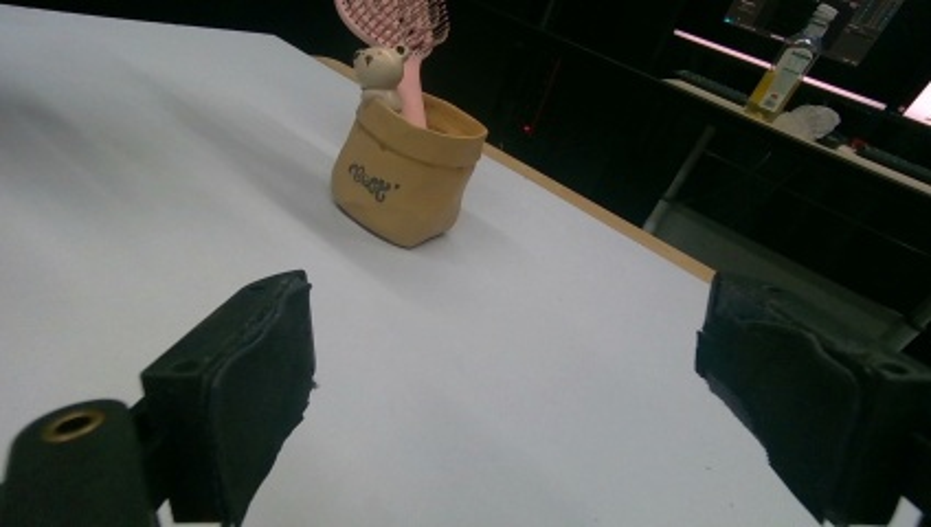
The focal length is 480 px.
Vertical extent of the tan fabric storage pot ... 7.6 cm.
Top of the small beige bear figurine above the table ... 10.3 cm.
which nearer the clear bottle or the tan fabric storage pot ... The tan fabric storage pot.
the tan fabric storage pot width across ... 7.7 cm.
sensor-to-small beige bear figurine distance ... 26.2 cm.
